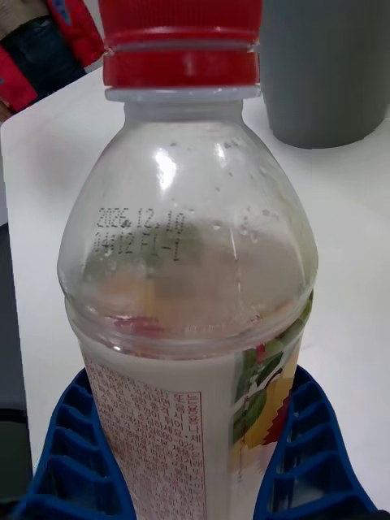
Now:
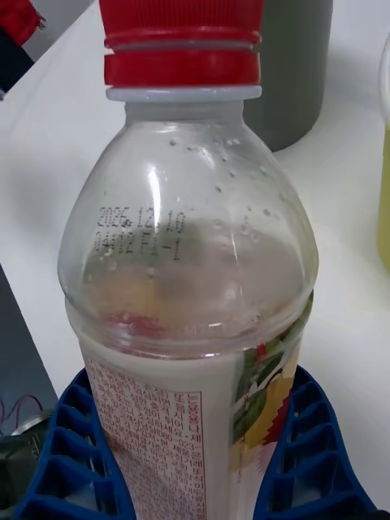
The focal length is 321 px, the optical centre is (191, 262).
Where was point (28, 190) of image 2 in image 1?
[60, 159]
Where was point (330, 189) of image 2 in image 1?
out of view
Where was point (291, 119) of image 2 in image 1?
[361, 98]
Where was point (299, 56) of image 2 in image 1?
out of view
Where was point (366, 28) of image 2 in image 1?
out of view
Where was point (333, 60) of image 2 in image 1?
out of view
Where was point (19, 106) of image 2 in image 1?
[74, 94]
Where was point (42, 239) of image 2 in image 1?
[61, 201]
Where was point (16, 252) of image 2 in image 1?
[29, 210]
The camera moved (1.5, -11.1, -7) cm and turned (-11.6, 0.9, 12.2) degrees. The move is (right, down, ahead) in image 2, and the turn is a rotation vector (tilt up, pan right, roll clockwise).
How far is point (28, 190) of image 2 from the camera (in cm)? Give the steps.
Same point in image 1: (60, 159)
Lens distortion: small
With the camera's turn undone = (60, 159) rotated by (11.6, -0.9, -12.2) degrees = (15, 115)
Shift in y = 115 − 190 = -75 px
Pixels from centre = 115 − 262 = -147 px
Depth = (focal length × move down − pixels from centre × move ahead) / shift = (321 × (-11.1) − (-147) × (-7)) / (-75) = (-3563.1 − 1029) / (-75) = -4592.1 / (-75) = 61.2 cm
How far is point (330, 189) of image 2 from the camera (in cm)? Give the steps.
Same point in image 1: out of view, so can't triangulate
Depth by eye ≈ 39.3 cm
